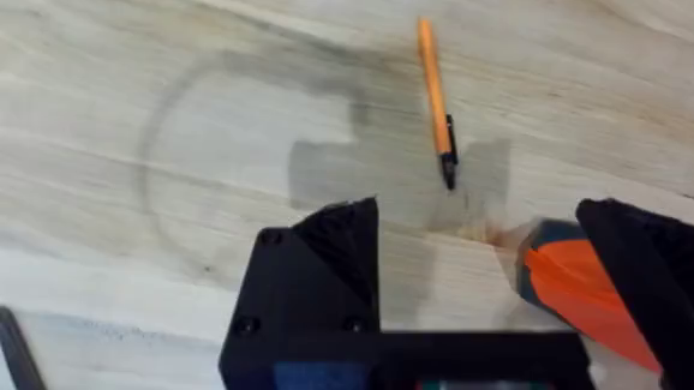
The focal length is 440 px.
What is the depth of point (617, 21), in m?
0.390
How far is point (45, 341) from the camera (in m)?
0.359
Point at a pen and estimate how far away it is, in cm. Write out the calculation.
Location: (428, 48)
Endpoints: (425, 20), (453, 189)
Apparent span = √((453 − 425)² + (189 − 20)²) = 171 px
Real span ≈ 14.5 cm
Distance = focal length × real span / apparent span = 440 × 14.5 / 171 = 37.3 cm
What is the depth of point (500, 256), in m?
0.404
